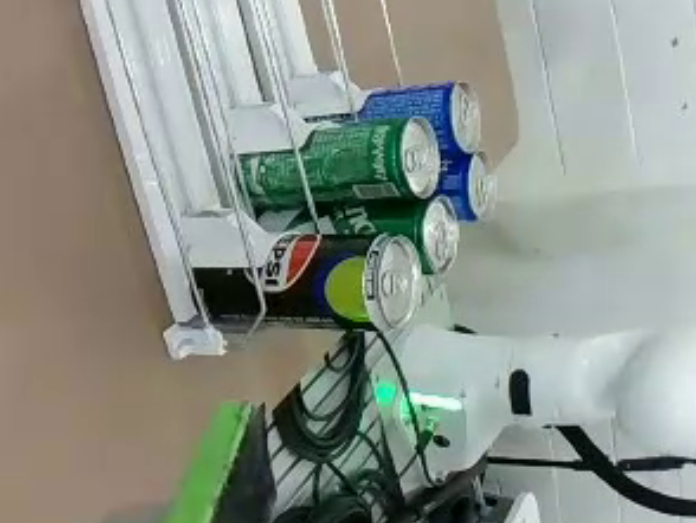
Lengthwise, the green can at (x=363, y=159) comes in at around 13.0cm.
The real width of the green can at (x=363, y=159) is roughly 4.6cm.
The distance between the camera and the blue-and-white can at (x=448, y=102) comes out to 57.5cm.
